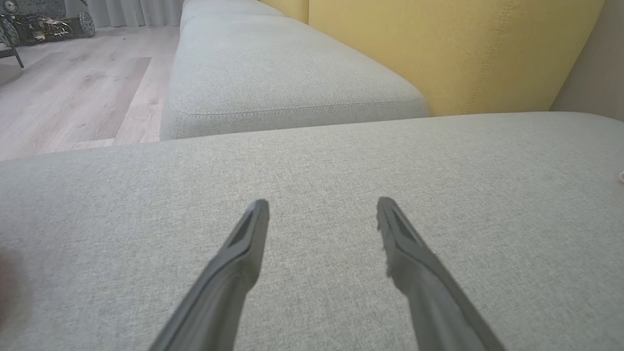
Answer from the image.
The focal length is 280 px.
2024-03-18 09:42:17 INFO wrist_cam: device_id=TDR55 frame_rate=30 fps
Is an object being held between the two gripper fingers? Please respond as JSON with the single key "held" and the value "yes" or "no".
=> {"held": "no"}
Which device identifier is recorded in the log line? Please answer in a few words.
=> Device identifier TDR55
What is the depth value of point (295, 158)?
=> The distance from the camera to point (295, 158) comes out to 0.285 m.
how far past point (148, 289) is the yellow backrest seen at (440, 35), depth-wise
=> In this image, the yellow backrest seen at (440, 35) is behind point (148, 289) by roughly 0.458 m.
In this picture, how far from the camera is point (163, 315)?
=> From the look of it, point (163, 315) is 0.148 m from the camera.
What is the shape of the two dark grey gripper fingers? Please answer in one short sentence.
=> The fingers are long and narrow, tapering towards rounded tips.
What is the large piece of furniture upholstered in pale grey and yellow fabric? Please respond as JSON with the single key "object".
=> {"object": "sofa"}
